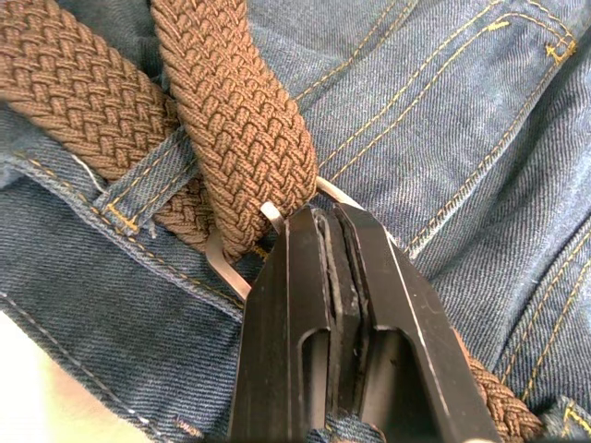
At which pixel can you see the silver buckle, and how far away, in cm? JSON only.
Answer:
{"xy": [217, 261], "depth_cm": 9.5}

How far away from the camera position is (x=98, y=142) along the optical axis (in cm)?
9.2

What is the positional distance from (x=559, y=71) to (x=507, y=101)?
26mm

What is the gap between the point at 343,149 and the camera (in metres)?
0.112

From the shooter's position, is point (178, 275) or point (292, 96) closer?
point (178, 275)

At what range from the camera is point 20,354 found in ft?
0.298

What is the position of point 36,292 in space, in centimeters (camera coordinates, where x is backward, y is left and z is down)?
(-9.4, 6.8, 1.9)

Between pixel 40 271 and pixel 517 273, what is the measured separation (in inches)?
5.07

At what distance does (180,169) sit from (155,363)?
49 millimetres

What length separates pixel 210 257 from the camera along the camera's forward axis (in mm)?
96

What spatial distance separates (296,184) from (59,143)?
6.2 cm

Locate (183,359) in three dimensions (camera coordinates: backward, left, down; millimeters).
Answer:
(-90, 28, 35)

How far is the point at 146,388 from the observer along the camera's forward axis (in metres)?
0.088

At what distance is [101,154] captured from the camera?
0.092m

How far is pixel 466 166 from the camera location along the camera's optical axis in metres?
0.113

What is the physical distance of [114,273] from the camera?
0.320 ft

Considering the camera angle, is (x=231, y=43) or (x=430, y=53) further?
(x=430, y=53)
